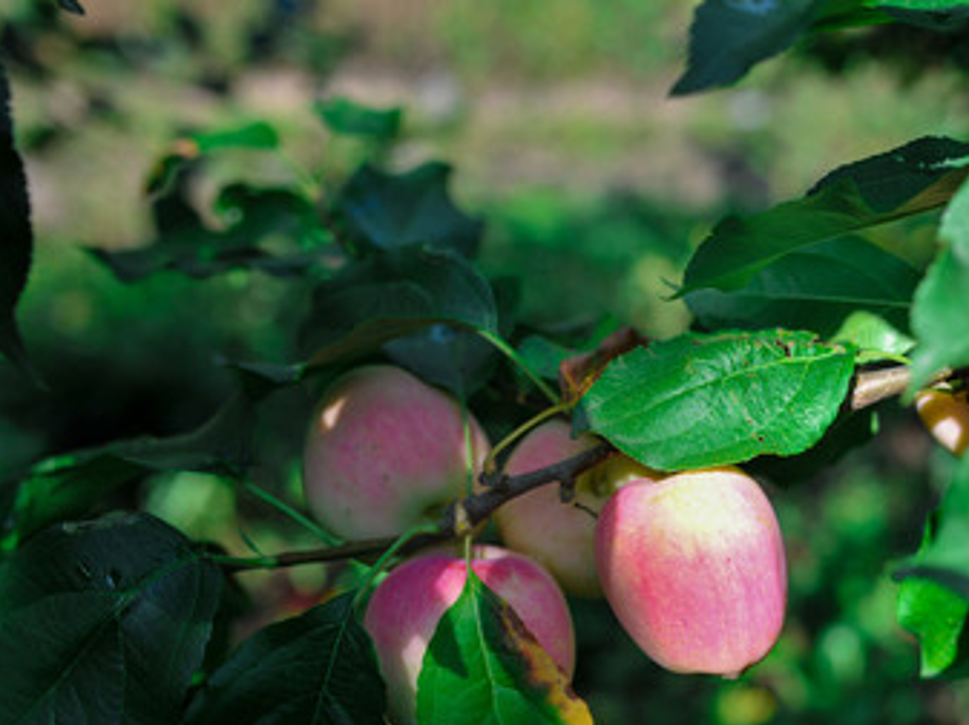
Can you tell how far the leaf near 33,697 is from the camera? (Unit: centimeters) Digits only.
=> 45.6
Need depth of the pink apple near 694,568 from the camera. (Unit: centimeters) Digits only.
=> 45.4
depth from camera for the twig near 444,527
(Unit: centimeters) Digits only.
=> 49.3
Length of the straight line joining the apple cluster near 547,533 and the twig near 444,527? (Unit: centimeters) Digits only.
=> 3.9
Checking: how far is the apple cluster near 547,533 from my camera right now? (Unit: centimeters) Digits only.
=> 51.6
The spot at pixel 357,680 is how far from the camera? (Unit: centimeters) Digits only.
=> 46.4
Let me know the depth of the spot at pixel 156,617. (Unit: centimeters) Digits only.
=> 47.1
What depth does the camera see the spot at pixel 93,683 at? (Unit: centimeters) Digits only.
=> 45.8
